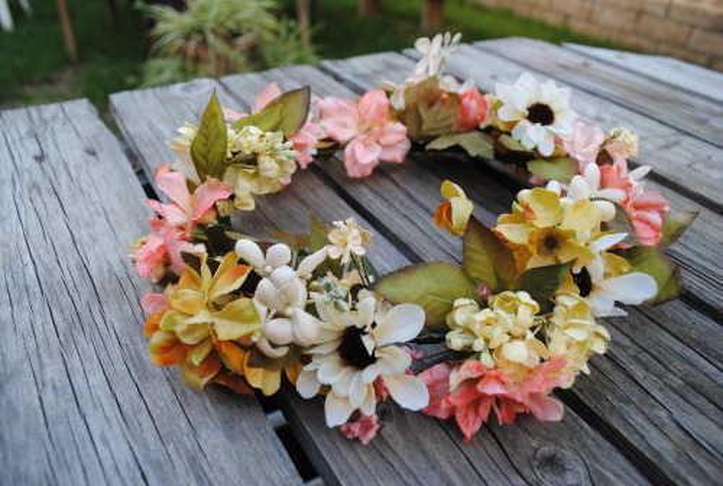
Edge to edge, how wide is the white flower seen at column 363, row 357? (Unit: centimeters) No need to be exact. 5
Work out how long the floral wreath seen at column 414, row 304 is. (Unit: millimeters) 227
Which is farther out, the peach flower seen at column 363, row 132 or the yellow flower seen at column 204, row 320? peach flower
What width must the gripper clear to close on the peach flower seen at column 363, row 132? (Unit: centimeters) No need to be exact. 4
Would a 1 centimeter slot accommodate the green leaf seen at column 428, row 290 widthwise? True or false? false
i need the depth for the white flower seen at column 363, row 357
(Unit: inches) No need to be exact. 15
